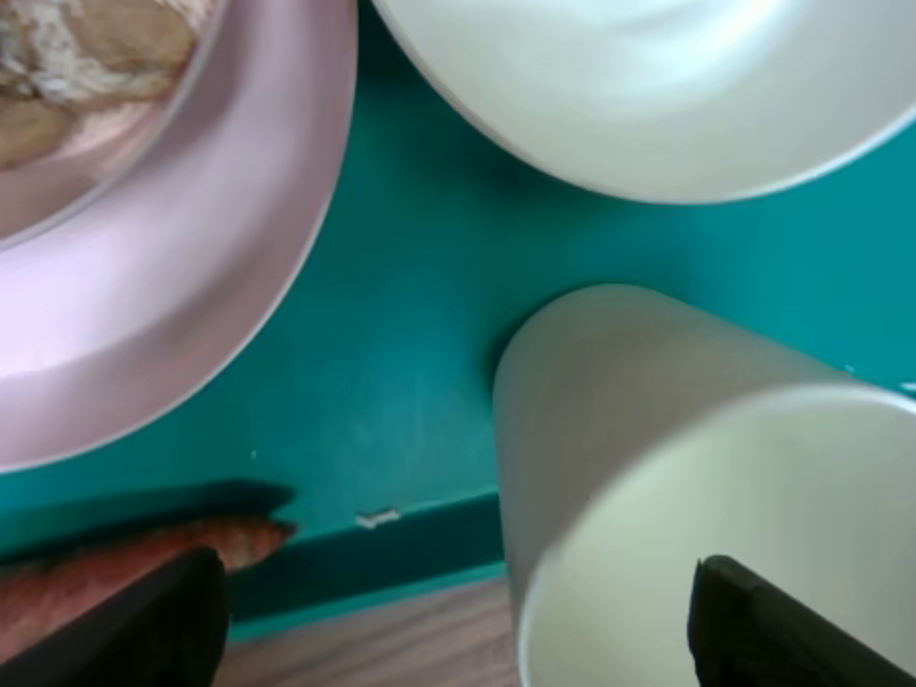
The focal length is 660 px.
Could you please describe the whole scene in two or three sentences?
A teal surface with a straight edge holds a white cup-like container at the lower right, a white rounded dish at the upper right, and a pale pink dish with brown and whitish contents at the upper left. A reddish-orange, tapered object lies at the lower left, and a brown wood-like surface shows below the teal edge. Two dark gripper tips reach in from the bottom of the view.
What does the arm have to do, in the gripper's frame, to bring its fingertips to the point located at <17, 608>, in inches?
left by 4.2 in; down by 2.1 in; forward by 1.7 in
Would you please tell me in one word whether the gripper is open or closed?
Open
